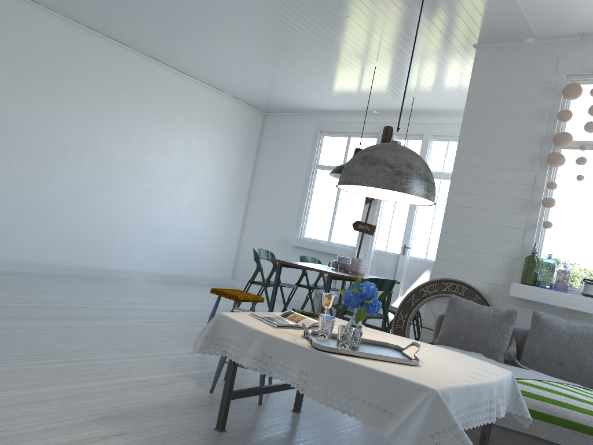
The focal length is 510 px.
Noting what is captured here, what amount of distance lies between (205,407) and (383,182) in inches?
76.0

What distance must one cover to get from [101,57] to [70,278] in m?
3.37

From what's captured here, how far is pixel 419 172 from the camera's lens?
2.84 meters

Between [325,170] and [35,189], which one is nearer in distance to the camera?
[35,189]

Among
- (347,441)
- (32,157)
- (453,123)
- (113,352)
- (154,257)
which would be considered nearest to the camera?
(347,441)

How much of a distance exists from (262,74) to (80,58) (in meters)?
2.70

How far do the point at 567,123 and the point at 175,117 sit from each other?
6279mm

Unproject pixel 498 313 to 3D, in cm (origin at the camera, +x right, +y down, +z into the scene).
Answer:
(180, 73, 457)

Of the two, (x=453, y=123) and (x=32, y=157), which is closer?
(x=32, y=157)

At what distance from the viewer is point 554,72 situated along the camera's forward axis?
508 cm

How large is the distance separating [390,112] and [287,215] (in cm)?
274

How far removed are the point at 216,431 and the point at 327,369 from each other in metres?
1.02

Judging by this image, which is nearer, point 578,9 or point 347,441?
point 347,441

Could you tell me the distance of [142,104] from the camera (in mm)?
8442

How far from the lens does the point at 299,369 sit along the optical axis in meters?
2.58

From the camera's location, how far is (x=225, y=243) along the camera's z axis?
1037 cm

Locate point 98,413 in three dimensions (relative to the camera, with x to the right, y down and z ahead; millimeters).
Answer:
(-1164, 1065, 3012)

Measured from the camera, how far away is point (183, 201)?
9384 millimetres

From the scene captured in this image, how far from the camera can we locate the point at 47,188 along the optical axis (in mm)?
7453

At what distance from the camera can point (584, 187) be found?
191 inches

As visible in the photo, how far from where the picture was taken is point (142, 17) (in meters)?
6.71

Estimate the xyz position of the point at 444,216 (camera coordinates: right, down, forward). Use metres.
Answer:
(1.61, -0.16, 5.58)

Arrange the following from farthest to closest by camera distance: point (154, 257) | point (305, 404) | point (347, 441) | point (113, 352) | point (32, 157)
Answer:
1. point (154, 257)
2. point (32, 157)
3. point (113, 352)
4. point (305, 404)
5. point (347, 441)
